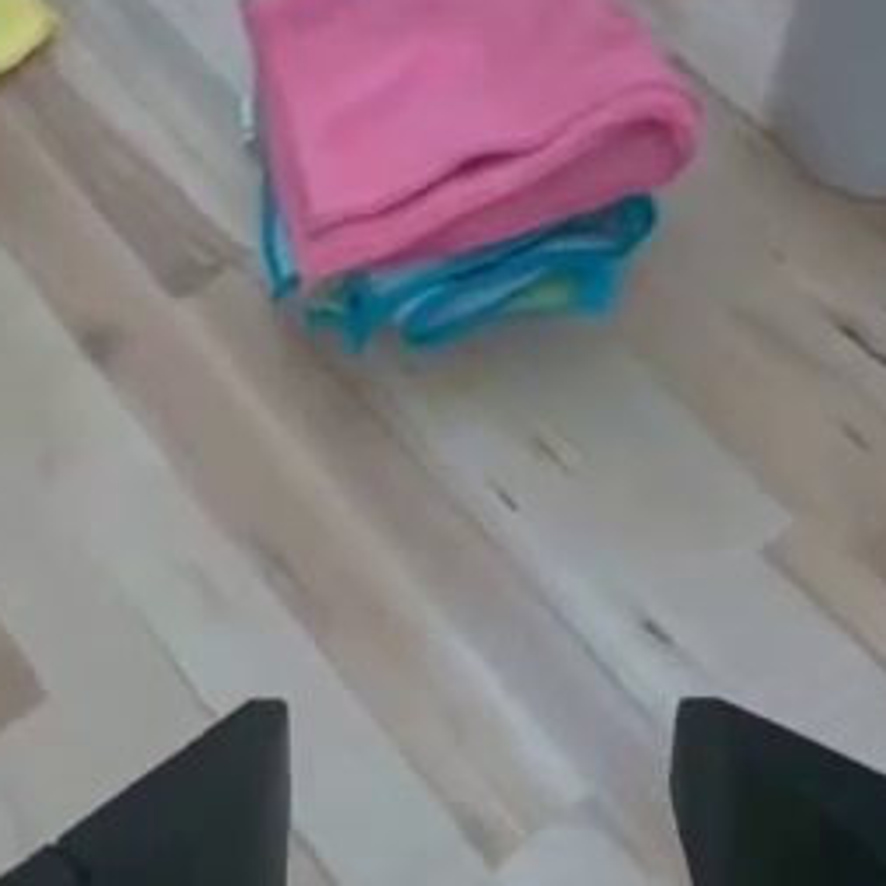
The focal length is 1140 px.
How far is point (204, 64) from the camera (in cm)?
53.6
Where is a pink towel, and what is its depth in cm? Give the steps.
Pixel: (478, 96)
Edge pixels: (266, 144), (650, 34)
Apparent span = sqrt((650 - 266)^2 + (144 - 34)^2) = 399 px
True span ≈ 15.0 cm
Distance from the camera = focal length * true span / apparent span = 1140 * 15.0 / 399 = 42.9 cm
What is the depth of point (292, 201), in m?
0.428
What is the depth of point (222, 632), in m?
0.422
